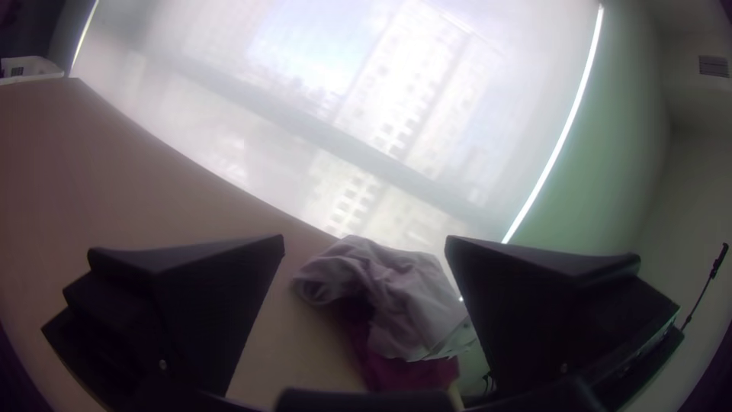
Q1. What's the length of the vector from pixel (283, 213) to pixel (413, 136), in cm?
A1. ~37.7 centimeters

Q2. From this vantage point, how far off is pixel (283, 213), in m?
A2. ~0.536 meters

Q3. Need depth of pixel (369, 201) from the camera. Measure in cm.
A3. ~71.2 centimeters

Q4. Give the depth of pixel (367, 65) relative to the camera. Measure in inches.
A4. ~24.6 inches

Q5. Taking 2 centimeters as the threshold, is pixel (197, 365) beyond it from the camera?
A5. yes

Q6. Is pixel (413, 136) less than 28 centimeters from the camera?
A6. no

